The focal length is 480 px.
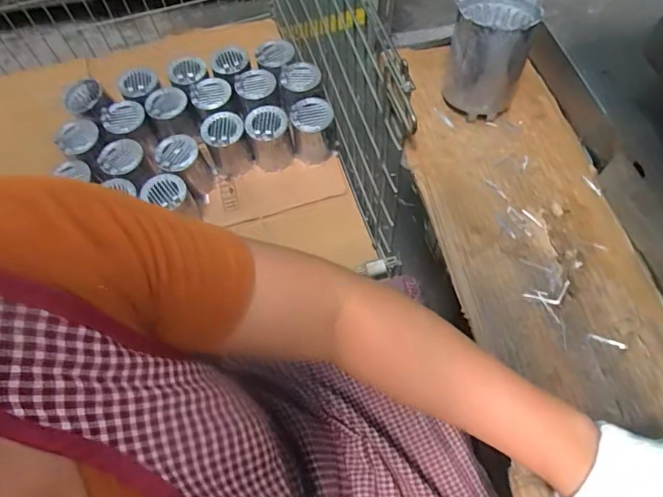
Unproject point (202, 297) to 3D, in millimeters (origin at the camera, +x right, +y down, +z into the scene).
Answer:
(-76, 29, 285)

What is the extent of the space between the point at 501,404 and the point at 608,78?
0.418 metres

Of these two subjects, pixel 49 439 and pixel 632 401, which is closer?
pixel 49 439

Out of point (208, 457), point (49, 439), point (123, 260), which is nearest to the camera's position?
point (49, 439)

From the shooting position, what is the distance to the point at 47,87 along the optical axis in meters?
1.395

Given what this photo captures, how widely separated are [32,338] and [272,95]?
2.875 ft

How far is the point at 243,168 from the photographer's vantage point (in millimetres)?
1065

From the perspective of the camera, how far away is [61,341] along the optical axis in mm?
224

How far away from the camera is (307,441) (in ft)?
1.730

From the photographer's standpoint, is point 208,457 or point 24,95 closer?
point 208,457

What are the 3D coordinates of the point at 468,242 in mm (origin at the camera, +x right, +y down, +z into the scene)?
(151, -7, 531)

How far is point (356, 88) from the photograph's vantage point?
2.572 feet

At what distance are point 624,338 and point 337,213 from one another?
0.649 metres

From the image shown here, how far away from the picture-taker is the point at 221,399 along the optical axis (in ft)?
1.008

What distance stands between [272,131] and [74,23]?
1.135 metres

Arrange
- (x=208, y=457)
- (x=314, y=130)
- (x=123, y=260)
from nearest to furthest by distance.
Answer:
(x=123, y=260), (x=208, y=457), (x=314, y=130)

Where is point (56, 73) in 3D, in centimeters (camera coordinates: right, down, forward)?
(-78.2, -49.8, 137.2)

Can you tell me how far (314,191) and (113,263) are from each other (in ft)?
2.646

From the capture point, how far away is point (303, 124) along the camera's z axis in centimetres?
98.2

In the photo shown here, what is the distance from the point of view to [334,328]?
0.359m

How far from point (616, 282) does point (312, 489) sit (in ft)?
1.248

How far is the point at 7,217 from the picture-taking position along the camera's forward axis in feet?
0.752
